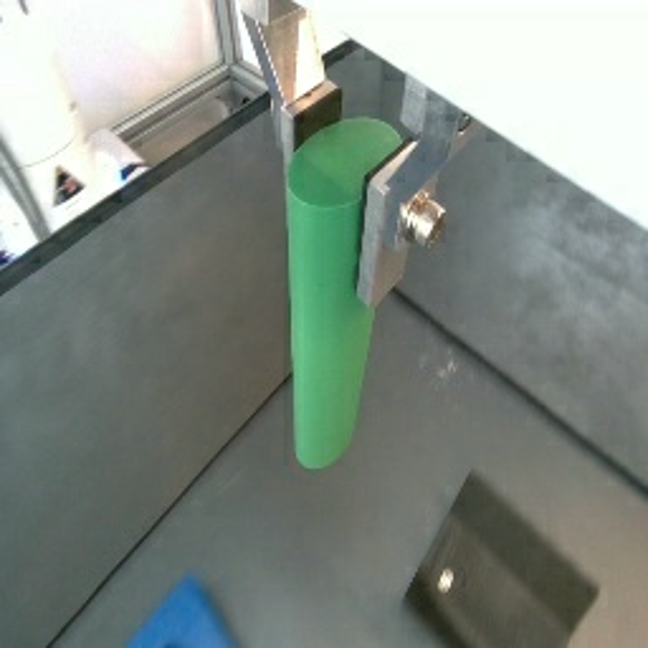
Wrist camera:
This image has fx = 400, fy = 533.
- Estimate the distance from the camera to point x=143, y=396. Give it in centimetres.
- 38.7 cm
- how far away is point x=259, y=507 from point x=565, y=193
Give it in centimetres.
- 41.9 cm
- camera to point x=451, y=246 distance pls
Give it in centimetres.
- 49.6 cm
